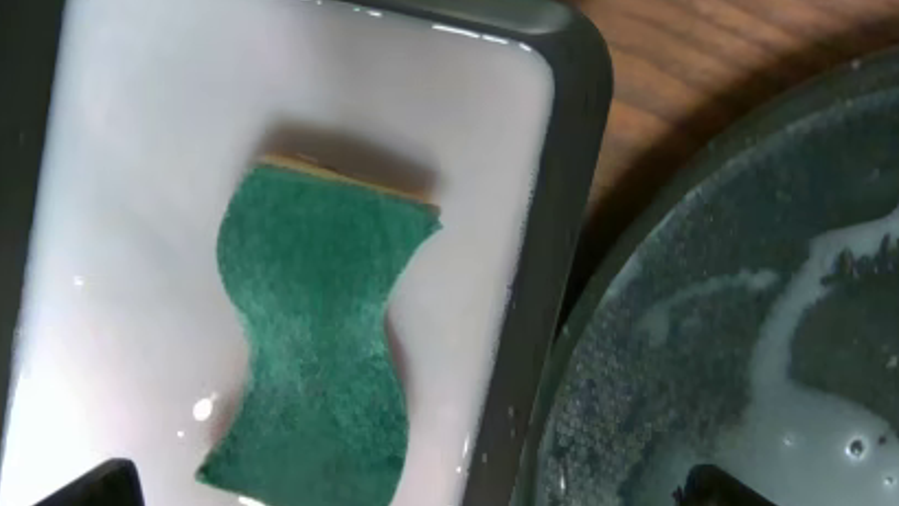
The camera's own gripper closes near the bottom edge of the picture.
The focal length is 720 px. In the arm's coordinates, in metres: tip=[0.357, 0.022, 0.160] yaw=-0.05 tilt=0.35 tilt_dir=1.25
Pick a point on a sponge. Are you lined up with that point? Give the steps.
Sponge: pixel (321, 239)
Going straight down, the gripper lands at: (366, 299)
Gap right in the picture ≈ -0.014 m
Gap up in the picture ≈ 0.019 m
Picture right, in the arm's axes = (cos(yaw), sin(yaw)) = (cos(-0.05), sin(-0.05)) = (0.999, -0.050)
Picture up, in the arm's axes = (-sin(yaw), cos(yaw)) = (0.050, 0.999)
Move = gap right × picture right + gap up × picture up = -0.014 × (0.999, -0.050) + 0.019 × (0.050, 0.999) = (-0.013, 0.020) m
Goal = tip + move = (0.357, 0.022) + (-0.013, 0.020) = (0.344, 0.042) m
Distance to move = √((-0.013)² + 0.020²) = 0.024 m
Lined up (within 0.02 m)? 0.024 ≥ 0.02, so no
